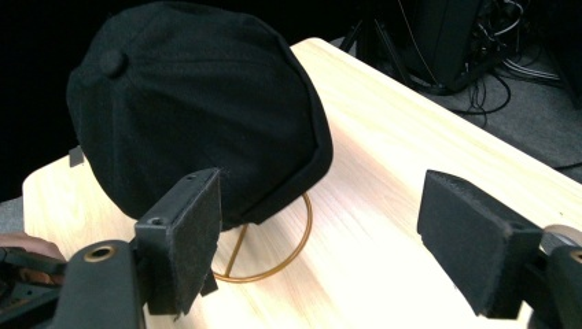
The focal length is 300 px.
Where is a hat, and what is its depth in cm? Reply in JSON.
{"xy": [192, 99], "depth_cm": 16.8}
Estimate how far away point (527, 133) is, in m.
1.23
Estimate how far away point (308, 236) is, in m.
0.35
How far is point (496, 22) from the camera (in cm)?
134.5
